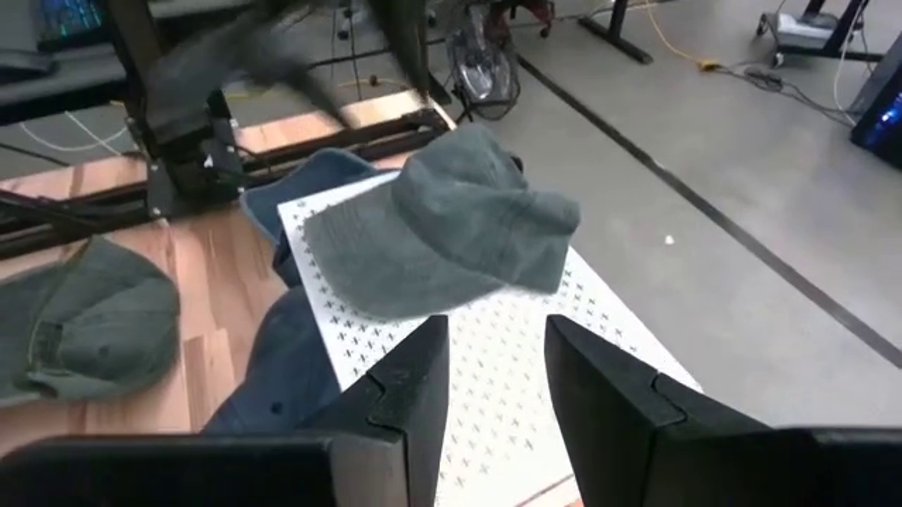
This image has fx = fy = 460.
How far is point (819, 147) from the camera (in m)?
2.218
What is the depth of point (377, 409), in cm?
6.3
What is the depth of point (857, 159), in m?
2.146
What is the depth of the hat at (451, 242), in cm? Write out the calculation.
True size ≈ 16.8 cm
Edges: (351, 305), (534, 191)
Size in pixels = √((534 - 351)² + (305 - 191)²) = 216 px
Distance from the camera = focal length · true size / size in pixels = 460 · 16.8 / 216 = 35.8 cm
